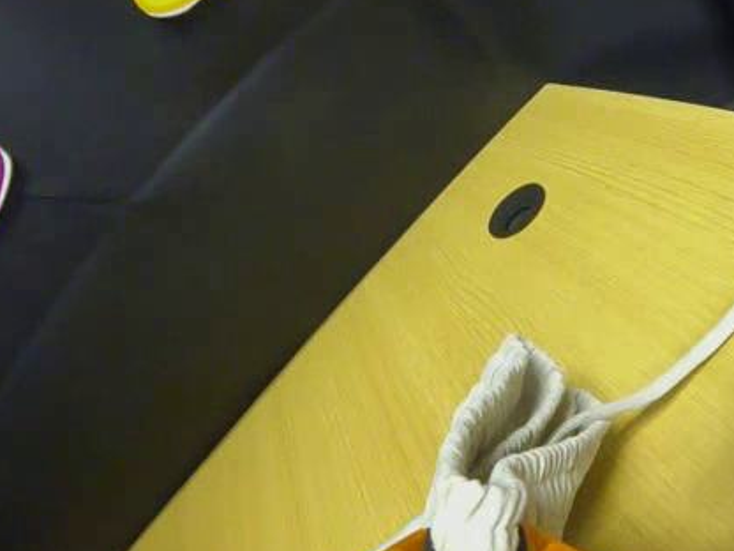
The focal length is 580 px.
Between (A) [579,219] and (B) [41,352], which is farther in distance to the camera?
(B) [41,352]

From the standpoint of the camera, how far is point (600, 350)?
0.259 m

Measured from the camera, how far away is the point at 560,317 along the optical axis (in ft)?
0.978

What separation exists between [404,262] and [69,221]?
11.37 inches

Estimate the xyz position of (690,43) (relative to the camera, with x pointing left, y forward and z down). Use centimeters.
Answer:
(-30.4, 44.3, -26.4)

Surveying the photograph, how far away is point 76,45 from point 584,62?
45.3 cm

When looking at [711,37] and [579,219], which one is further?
[711,37]

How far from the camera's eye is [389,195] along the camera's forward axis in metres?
0.511

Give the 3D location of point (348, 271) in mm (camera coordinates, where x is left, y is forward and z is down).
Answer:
(18, 532, -5)

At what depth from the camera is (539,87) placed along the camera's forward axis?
0.514m

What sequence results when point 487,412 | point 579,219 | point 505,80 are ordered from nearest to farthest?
point 487,412 < point 579,219 < point 505,80

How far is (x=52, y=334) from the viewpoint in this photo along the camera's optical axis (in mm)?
439

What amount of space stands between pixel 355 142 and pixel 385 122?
3.3cm

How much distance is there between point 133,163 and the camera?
1.344 ft

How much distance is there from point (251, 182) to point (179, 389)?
9.19 inches

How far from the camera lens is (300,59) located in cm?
42.2

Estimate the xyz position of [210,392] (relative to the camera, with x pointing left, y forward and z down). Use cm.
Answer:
(15.7, 53.4, 12.8)

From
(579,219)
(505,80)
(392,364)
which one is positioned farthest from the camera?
(505,80)

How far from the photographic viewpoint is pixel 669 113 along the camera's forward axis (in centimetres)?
32.8

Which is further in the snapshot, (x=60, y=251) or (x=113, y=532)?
(x=113, y=532)

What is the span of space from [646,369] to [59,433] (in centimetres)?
51.7

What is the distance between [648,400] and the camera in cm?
20.8

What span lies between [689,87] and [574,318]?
1.215ft
